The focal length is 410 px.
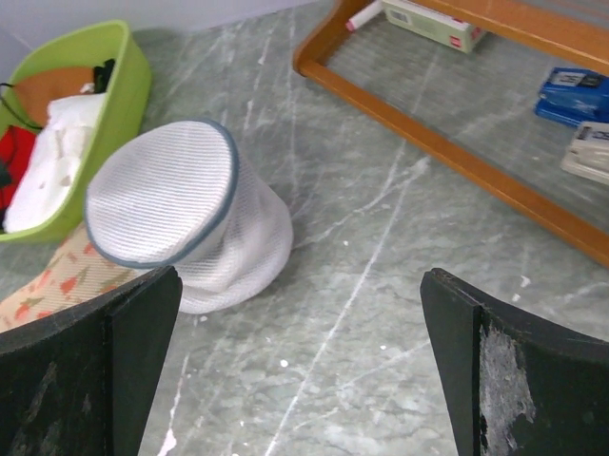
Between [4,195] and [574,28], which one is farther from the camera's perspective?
[4,195]

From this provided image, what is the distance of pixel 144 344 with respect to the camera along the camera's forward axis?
0.12 meters

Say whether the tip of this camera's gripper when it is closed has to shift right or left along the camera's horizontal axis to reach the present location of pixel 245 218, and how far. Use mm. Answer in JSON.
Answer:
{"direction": "left", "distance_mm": 52}

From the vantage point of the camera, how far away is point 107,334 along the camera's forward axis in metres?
0.10

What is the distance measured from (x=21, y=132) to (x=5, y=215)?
14.6cm

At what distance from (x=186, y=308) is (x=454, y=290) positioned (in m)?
0.33

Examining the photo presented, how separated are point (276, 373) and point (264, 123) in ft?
1.00

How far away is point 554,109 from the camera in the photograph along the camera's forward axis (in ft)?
1.15

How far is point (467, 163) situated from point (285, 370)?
0.840ft

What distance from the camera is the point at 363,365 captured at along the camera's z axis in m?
0.36

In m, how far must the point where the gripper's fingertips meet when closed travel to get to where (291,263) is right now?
0.29

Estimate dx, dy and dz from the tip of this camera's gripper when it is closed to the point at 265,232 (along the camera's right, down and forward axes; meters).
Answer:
(-0.036, -0.014, 0.247)

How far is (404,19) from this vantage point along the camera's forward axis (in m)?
0.45

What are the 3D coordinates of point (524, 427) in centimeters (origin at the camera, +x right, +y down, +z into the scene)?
(4.1, 3.7, 7.6)

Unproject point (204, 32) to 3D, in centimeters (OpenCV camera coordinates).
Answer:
(-16.0, -31.2, 65.9)

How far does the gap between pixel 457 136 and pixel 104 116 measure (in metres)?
0.44

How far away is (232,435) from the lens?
392 millimetres

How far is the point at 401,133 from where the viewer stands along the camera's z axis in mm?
413

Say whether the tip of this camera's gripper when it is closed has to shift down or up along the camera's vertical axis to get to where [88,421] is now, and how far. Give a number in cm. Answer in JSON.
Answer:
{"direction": "down", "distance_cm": 2.4}

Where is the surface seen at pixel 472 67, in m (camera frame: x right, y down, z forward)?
(0.177, -0.169, 0.427)

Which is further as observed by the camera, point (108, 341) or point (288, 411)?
point (288, 411)

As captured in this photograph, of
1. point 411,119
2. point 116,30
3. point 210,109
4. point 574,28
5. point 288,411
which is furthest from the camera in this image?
point 116,30

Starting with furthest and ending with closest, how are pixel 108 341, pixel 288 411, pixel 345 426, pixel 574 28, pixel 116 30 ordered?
pixel 116 30 → pixel 288 411 → pixel 345 426 → pixel 574 28 → pixel 108 341

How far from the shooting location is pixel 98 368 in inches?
3.77

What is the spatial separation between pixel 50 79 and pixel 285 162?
0.50 metres

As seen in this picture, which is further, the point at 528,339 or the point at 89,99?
the point at 89,99

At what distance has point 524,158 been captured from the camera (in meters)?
0.37
